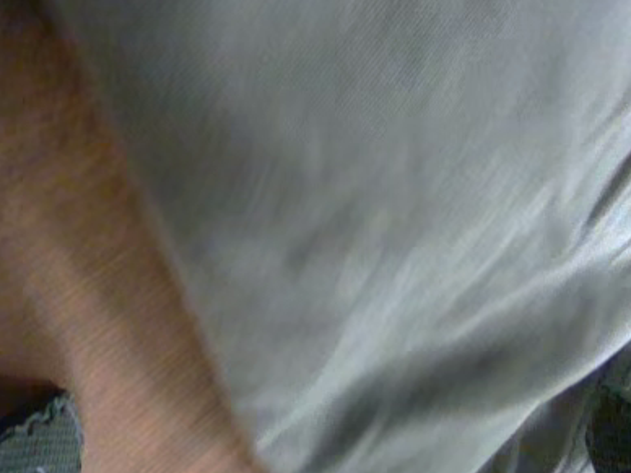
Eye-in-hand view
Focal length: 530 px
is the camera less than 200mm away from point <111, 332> Yes.
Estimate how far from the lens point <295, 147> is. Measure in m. 0.115
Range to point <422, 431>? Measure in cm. 18.3
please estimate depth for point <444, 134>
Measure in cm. 14.1
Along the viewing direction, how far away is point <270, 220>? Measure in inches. 4.6
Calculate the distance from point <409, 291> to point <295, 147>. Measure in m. 0.060
